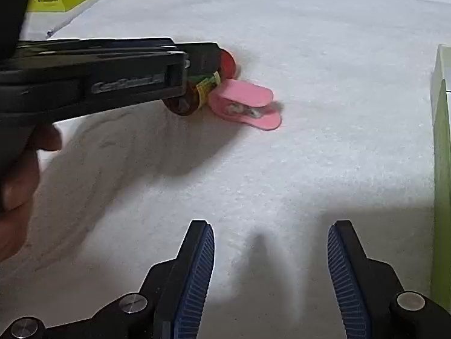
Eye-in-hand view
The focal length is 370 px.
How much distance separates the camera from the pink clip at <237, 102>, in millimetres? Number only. 225
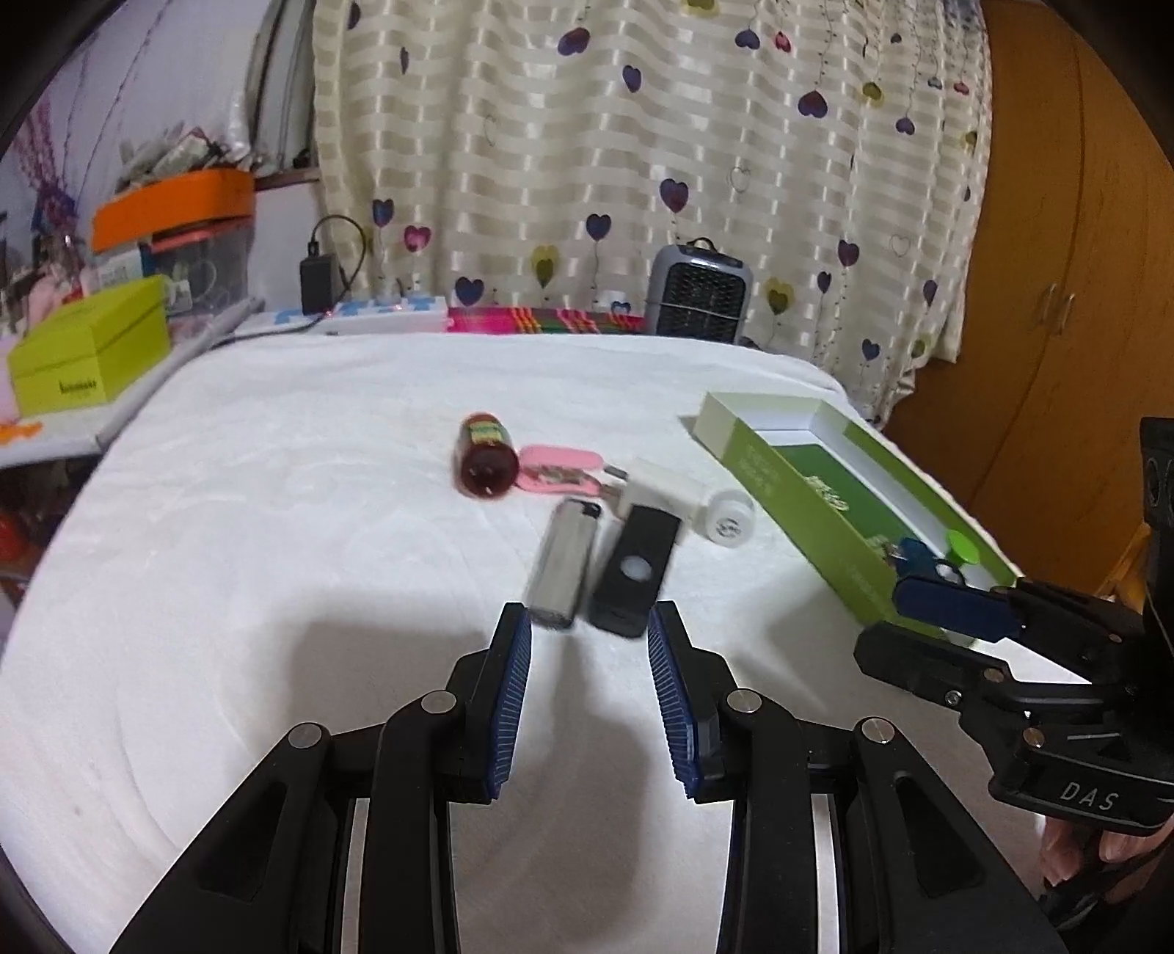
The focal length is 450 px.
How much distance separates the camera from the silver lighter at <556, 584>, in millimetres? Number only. 190
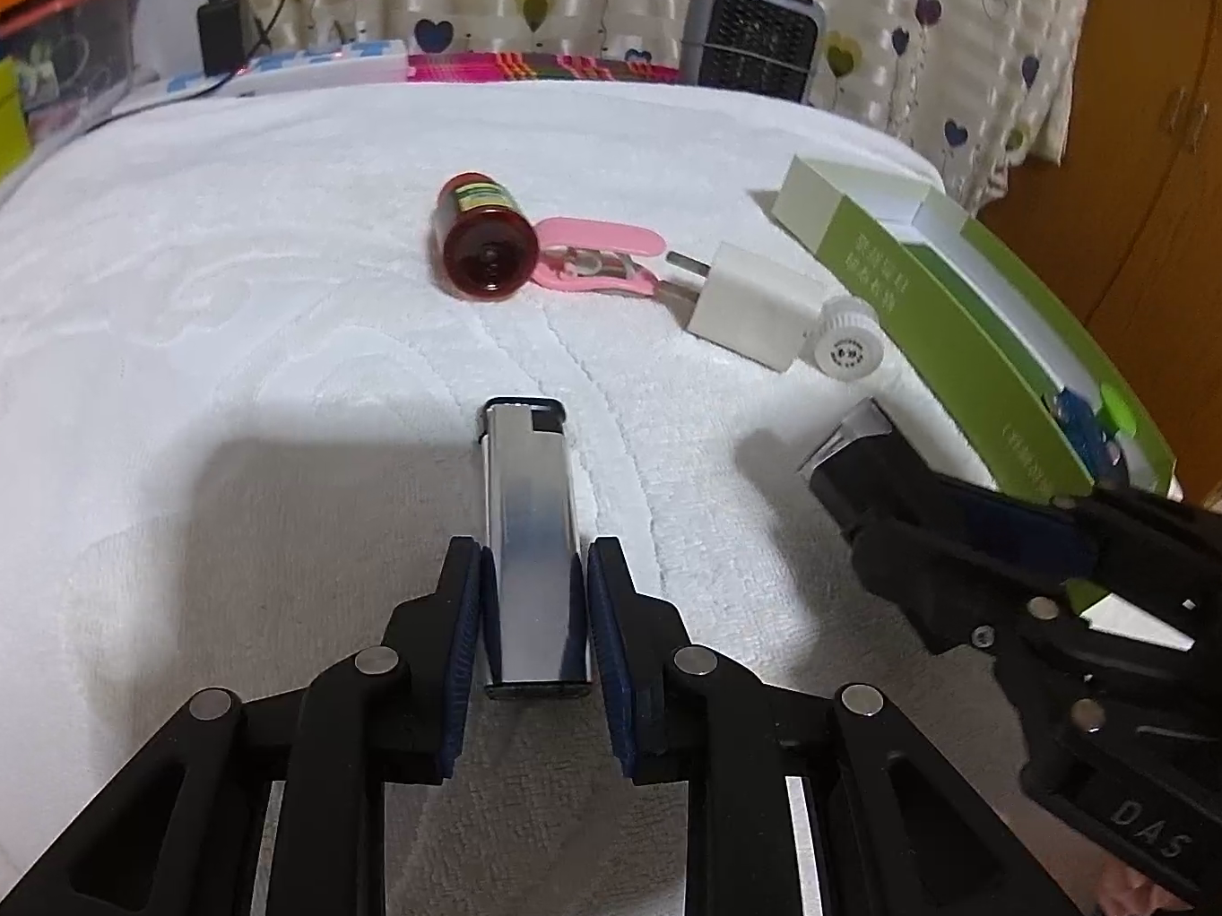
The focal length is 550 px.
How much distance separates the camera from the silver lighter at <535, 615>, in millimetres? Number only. 107
